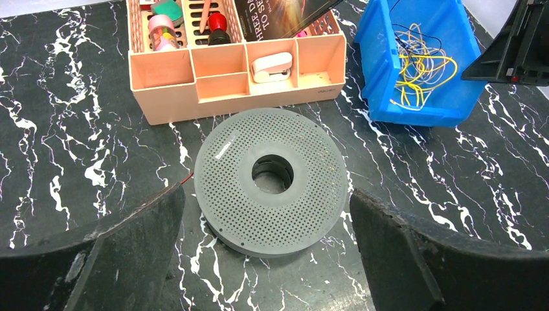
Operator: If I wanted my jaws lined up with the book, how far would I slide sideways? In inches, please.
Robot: right 0.3
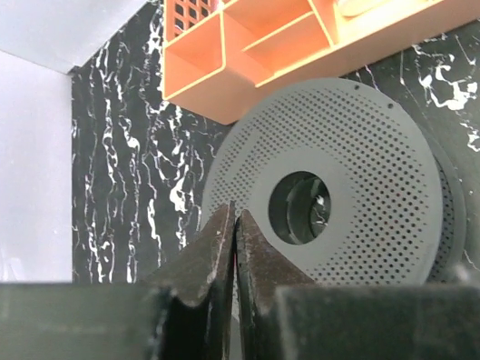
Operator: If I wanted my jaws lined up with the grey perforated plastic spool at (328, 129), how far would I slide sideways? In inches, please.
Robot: right 2.6
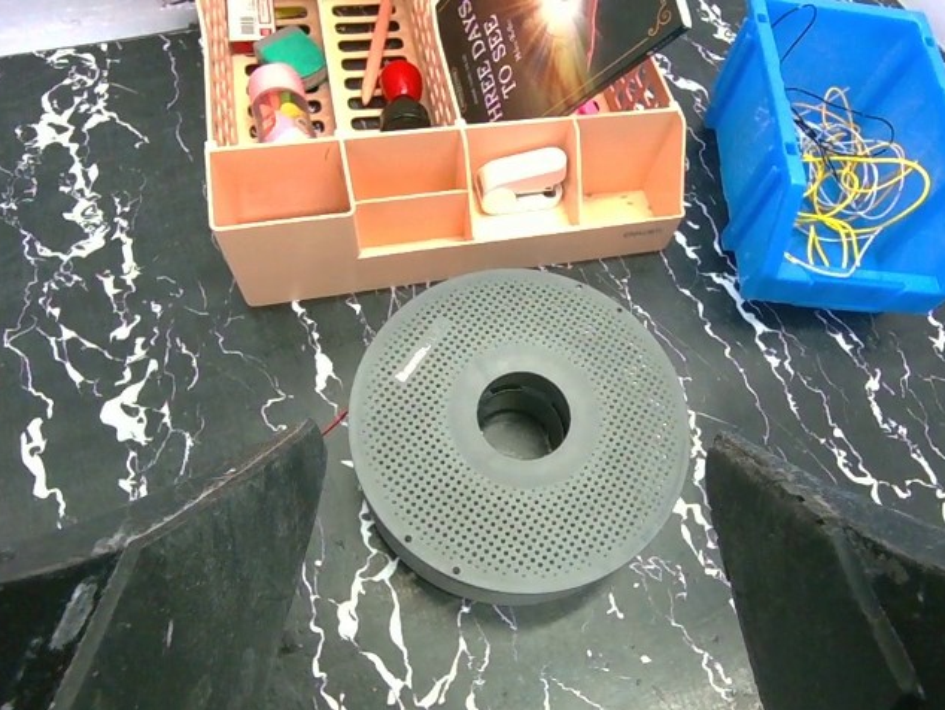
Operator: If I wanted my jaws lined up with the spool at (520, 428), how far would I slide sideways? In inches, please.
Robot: right 0.1
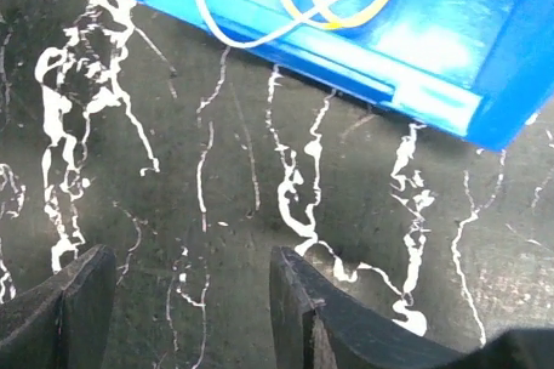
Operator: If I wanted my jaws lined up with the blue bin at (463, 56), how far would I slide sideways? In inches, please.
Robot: right 4.4
